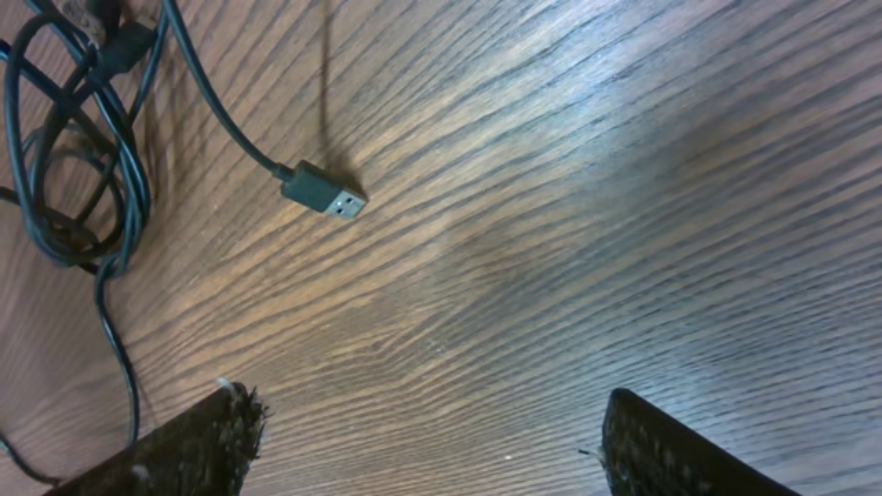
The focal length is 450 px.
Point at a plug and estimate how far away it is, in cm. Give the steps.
Pixel: (317, 190)
Endpoints: (285, 172), (356, 214)
Apparent size = √((356 - 285)² + (214 - 172)²) = 82 px
Actual size ≈ 3.2 cm
Depth = focal length × actual size / apparent size = 450 × 3.2 / 82 = 17.6 cm
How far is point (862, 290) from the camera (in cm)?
12.5
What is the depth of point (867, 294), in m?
0.124
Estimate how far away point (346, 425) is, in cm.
22.3
